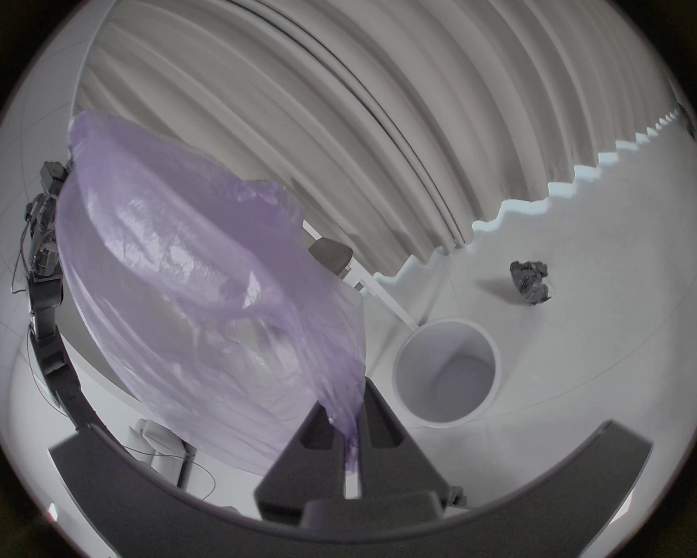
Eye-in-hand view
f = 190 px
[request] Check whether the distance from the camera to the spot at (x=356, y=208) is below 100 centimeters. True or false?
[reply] True
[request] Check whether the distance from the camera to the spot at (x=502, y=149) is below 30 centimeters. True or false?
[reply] False
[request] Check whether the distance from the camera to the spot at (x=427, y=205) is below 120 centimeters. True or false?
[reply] True
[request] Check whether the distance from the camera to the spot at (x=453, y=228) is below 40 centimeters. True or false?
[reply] False
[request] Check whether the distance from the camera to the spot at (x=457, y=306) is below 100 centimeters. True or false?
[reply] True
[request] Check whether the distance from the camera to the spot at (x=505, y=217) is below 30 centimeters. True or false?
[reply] False
